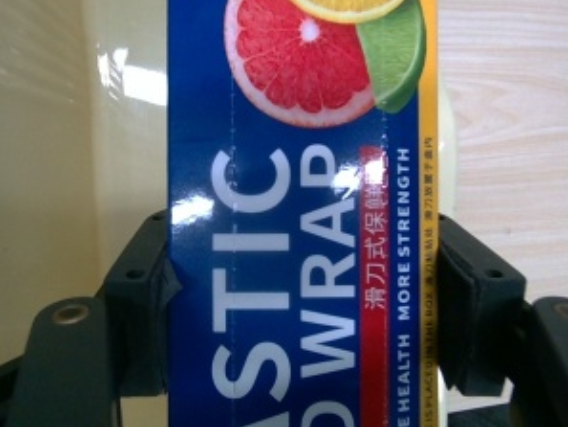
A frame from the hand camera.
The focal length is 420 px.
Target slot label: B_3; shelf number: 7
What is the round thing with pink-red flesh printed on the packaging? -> A slice of grapefruit
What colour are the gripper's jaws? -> Black
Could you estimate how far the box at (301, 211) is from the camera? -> 0.081 metres.
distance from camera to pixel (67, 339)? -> 0.059 metres.
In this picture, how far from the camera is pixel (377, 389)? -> 0.081 metres.
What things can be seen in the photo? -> A printed box of wrap held between two gripper jaws, a shiny cream-coloured surface or container, and a pale wood-grain surface.
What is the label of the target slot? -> The target slot's label is B_3.
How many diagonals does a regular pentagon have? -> A regular pentagon has five diagonals.
